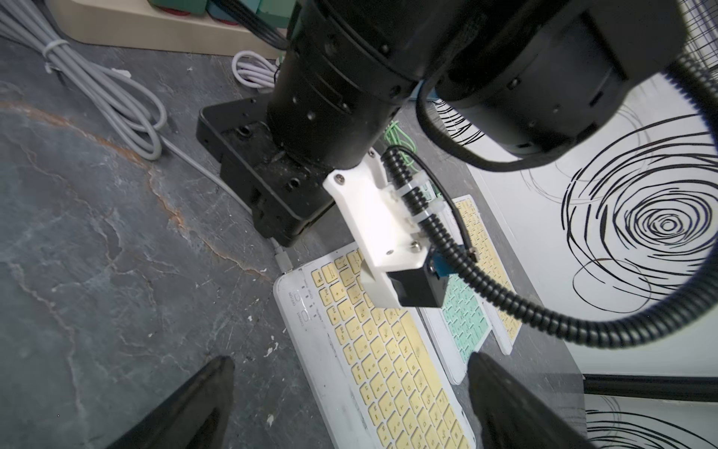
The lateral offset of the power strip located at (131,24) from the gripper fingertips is 0.16 meters to the left.
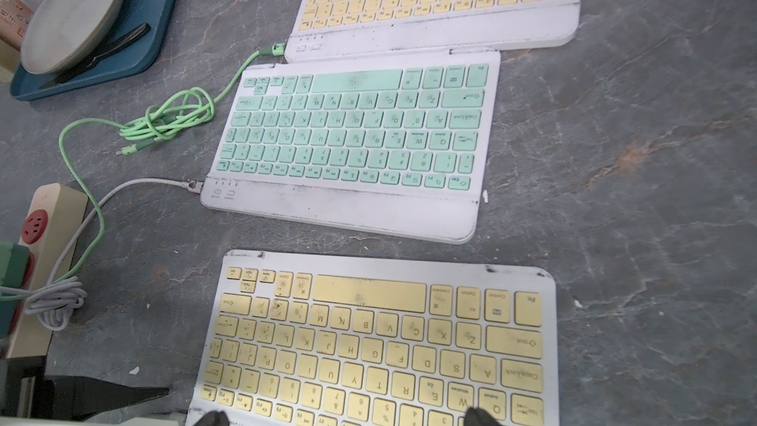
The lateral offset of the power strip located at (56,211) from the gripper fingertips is 0.32 meters to the left.
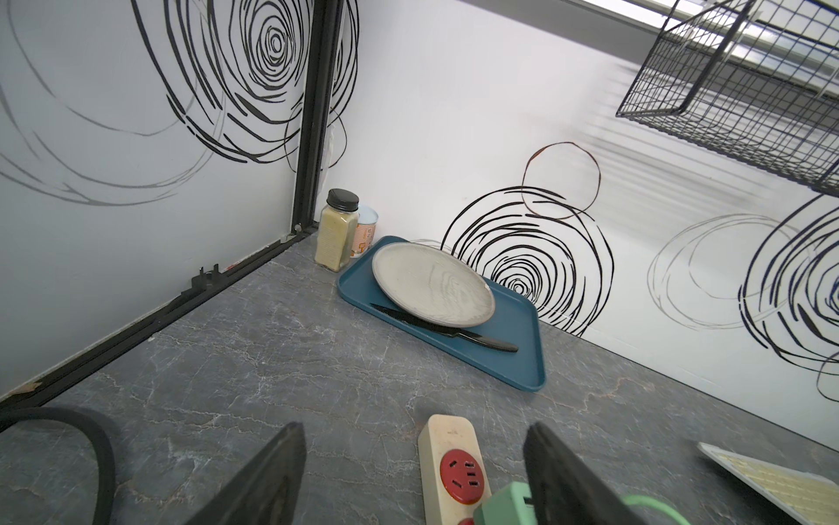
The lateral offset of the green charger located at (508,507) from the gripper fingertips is 0.06 meters to the right.
